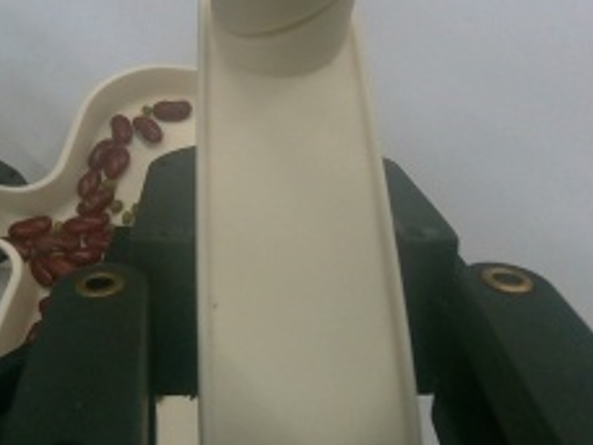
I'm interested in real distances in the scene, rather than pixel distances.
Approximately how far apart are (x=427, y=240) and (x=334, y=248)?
14mm

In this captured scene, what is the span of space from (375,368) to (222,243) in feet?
0.082

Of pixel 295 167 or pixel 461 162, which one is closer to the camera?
pixel 295 167

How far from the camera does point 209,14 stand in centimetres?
8.9

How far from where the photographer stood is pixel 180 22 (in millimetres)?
287

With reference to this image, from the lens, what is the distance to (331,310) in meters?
0.074

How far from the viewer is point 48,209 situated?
209 mm

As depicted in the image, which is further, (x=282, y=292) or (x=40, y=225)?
(x=40, y=225)

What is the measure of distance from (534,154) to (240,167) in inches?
7.82

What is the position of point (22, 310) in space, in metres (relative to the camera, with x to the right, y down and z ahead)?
(-0.093, 0.030, 0.184)

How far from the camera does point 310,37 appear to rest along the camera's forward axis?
0.085m

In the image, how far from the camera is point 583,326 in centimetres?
7.0

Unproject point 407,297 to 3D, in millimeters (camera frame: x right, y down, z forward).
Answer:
(15, 11, 83)

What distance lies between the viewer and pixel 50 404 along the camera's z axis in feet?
0.176

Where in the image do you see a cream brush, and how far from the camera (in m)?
(303, 279), 0.075 m

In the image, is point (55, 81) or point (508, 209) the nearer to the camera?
point (508, 209)

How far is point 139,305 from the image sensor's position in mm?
70

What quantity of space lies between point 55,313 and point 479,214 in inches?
7.53
